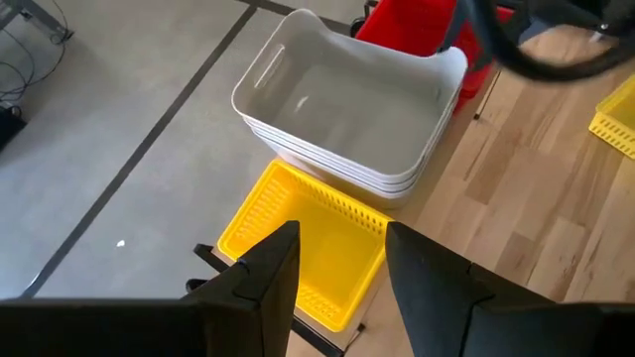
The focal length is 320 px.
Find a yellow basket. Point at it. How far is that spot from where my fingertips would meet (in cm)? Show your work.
Where the fingertips would meet: pixel (349, 237), depth ≈ 11.0 cm
Yellow basket: pixel (342, 226), depth ≈ 37.5 cm
Forward = object depth - fingertip depth = 37.5 - 11.0 = 26.5 cm
Right of the fingertips ≈ 1.7 cm
Down from the fingertips ≈ 3.4 cm
Straight-line distance = sqrt(forward^2 + right^2 + down^2) = sqrt(26.5^2 + 1.7^2 + 3.4^2) = 26.8 cm
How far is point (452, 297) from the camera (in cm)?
6.5
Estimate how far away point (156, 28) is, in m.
2.163
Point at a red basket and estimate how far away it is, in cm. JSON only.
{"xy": [407, 24], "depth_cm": 43.5}
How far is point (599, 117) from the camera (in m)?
0.460
